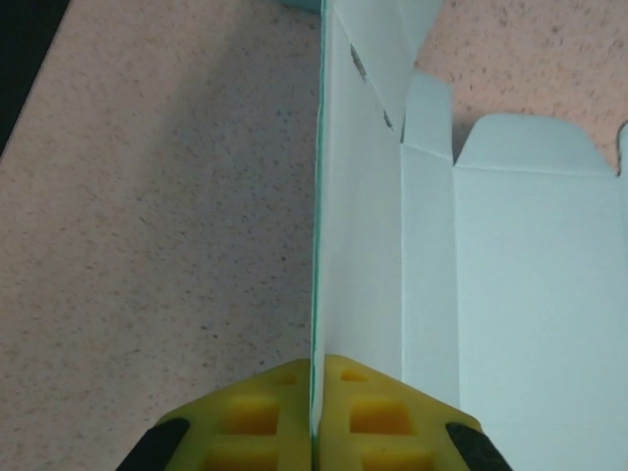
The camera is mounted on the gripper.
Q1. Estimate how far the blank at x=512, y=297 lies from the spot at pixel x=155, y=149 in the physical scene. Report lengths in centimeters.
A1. Roughly 28.6 centimetres.

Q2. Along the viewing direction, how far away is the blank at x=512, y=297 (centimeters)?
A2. That's 22.5 centimetres.

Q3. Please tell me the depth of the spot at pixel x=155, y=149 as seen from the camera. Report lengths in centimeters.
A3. The camera is 32.2 centimetres from the spot at pixel x=155, y=149.

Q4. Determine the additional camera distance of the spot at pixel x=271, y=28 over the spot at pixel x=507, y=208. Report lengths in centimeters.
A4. It's 7.6 centimetres deeper.

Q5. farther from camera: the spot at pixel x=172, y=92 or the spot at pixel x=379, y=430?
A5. That would be the spot at pixel x=172, y=92.

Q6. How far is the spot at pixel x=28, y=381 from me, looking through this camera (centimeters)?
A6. The depth is 32.5 centimetres.

